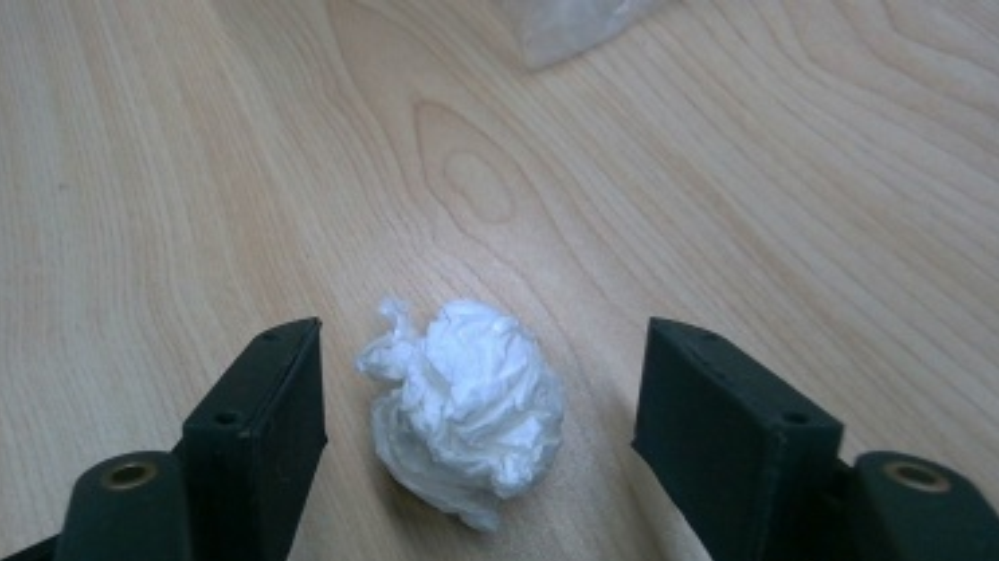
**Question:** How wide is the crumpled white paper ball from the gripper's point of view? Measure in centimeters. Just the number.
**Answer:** 3.6

